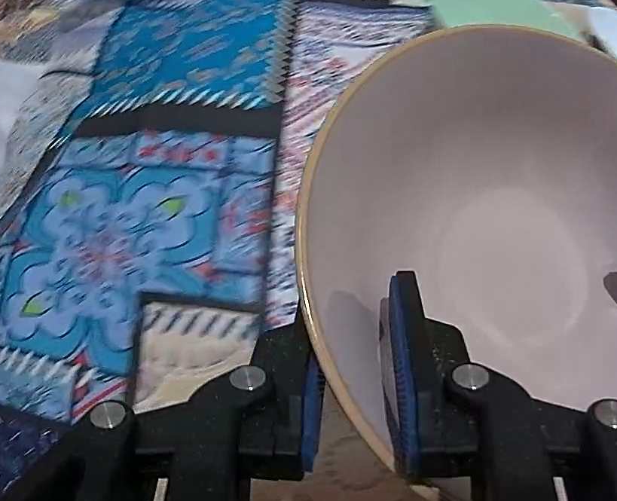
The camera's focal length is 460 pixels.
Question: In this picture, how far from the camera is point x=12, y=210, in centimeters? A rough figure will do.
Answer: 29 centimeters

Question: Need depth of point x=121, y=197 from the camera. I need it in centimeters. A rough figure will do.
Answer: 28 centimeters

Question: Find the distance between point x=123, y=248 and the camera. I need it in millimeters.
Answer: 258 millimeters

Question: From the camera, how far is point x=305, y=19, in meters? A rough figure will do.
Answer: 0.37 meters

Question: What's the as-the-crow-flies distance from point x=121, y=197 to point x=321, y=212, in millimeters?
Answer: 205 millimeters

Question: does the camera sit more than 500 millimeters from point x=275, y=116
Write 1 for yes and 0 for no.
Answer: 0

